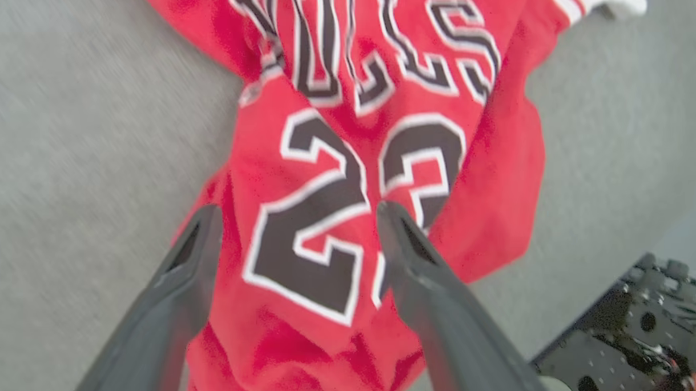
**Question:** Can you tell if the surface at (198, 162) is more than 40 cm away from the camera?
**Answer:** no

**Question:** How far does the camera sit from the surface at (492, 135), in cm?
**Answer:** Maybe 20.1 cm.

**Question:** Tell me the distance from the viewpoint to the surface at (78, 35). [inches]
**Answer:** Close to 6.5 in.

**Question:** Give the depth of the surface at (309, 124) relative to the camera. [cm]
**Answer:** About 15.1 cm from the camera.

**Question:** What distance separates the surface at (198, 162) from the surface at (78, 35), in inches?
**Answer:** approx 3.3 in

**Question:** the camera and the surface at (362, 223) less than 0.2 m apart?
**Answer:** yes

